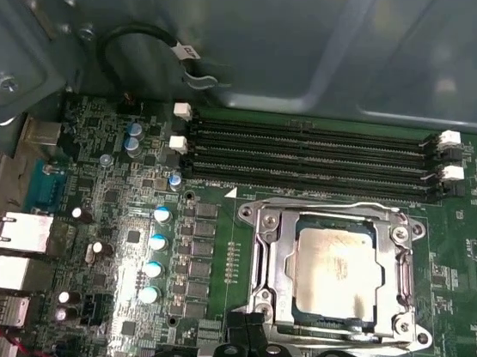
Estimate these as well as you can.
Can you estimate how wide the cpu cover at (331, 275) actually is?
4.6 cm.
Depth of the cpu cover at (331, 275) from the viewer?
17.1 cm.
